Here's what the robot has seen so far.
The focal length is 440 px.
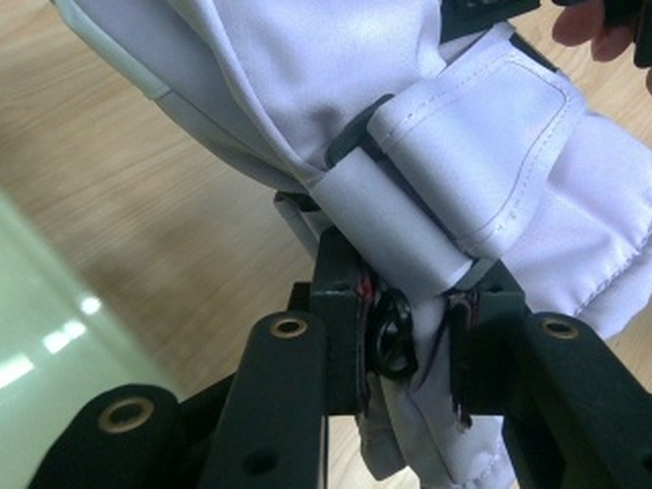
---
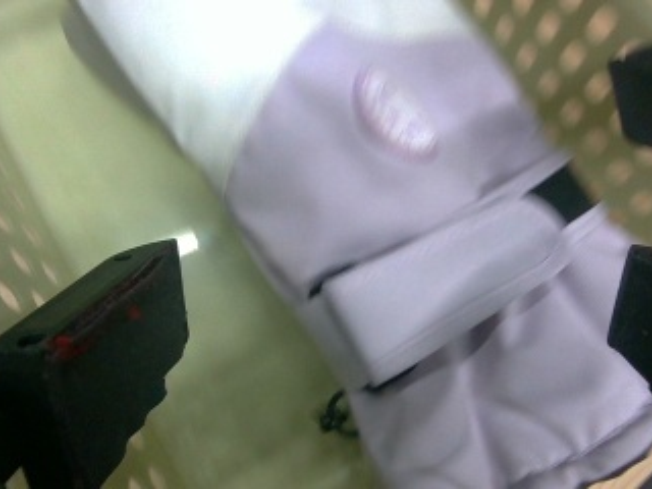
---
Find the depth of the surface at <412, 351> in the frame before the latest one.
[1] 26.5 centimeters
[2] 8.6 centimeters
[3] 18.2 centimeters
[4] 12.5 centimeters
[2]
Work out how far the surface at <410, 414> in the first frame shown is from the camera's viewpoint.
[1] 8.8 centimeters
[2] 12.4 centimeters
[1]
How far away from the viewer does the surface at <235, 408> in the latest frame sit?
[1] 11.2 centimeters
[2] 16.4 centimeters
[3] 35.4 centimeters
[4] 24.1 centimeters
[2]
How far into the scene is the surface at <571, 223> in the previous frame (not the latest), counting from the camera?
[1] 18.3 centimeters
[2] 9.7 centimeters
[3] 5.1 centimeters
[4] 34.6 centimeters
[2]
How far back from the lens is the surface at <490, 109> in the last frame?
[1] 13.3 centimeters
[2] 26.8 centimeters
[1]
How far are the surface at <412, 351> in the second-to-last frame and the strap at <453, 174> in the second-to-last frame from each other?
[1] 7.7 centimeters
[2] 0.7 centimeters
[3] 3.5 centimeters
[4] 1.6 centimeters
[3]
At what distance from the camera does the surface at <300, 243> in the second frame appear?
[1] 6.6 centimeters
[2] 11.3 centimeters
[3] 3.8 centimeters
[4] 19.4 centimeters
[2]
